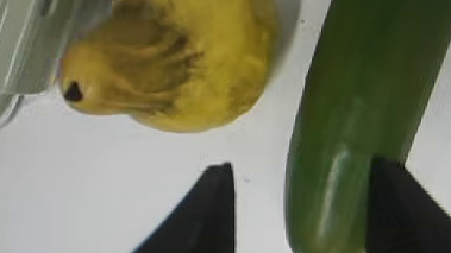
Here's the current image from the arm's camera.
Query: Which direction word would guide someone correctly about where the pear at (x=173, y=40) is relative to the cucumber at (x=386, y=38), left or right?
1. right
2. left
Result: 2.
Query: Does moving the pear at (x=173, y=40) a short way to the right in the image take it farther from the cucumber at (x=386, y=38)?
1. no
2. yes
Result: 1.
